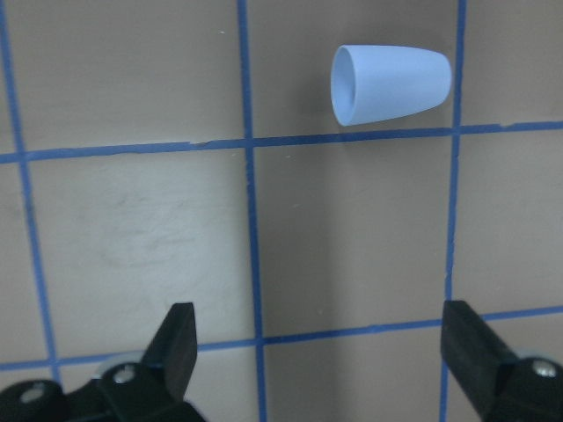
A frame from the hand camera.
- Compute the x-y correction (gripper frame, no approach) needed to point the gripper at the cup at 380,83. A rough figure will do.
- 7 centimeters to the right; 11 centimeters up.
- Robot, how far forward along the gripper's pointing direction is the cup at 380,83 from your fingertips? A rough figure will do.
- 26 centimeters.
